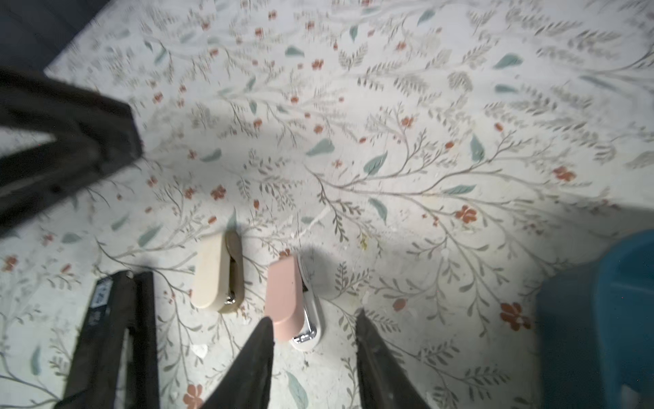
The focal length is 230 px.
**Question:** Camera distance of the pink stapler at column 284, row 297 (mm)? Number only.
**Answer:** 148

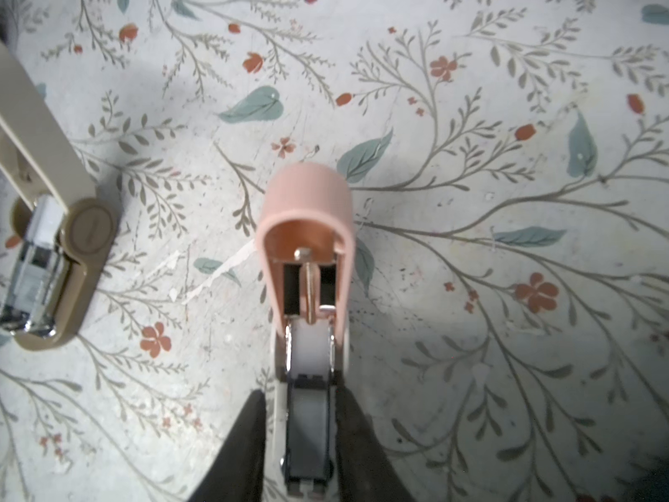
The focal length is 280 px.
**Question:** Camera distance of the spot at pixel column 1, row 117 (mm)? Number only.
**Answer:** 72

